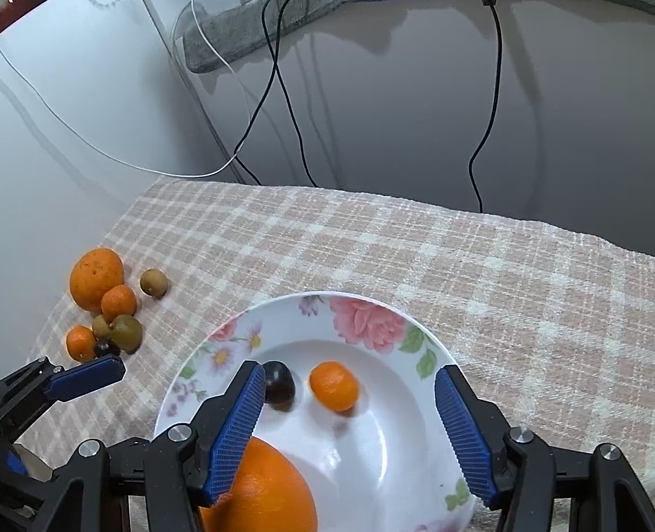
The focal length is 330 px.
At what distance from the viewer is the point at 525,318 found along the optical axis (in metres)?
0.17

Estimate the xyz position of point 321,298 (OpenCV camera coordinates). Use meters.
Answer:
(-0.004, 0.019, 0.187)

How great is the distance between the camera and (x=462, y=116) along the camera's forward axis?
0.32 meters

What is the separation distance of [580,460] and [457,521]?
66 mm

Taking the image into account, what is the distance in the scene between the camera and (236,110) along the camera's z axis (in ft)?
1.62

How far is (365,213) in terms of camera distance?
271 millimetres

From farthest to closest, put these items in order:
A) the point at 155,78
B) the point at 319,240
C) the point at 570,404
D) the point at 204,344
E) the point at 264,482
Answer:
the point at 155,78 → the point at 319,240 → the point at 204,344 → the point at 570,404 → the point at 264,482

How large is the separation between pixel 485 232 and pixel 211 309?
0.22 meters

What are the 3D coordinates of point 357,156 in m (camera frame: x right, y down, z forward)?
(0.042, -0.158, 0.455)

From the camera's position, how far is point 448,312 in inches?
7.57

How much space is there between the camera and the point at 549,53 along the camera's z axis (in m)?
0.21

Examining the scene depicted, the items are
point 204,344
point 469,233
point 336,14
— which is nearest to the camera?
point 204,344

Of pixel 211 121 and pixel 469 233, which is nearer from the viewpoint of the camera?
pixel 469 233

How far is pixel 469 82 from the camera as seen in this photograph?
11.14 inches

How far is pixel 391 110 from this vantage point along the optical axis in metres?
0.36

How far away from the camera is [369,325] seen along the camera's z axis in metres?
0.17

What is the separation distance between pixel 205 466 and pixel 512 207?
0.43 m

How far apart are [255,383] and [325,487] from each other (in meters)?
0.09

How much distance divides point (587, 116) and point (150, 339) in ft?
1.55

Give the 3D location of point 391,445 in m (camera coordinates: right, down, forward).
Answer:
(0.031, 0.090, 0.145)

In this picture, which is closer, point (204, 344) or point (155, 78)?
point (204, 344)

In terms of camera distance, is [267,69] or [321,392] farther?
[267,69]

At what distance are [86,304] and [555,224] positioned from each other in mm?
571
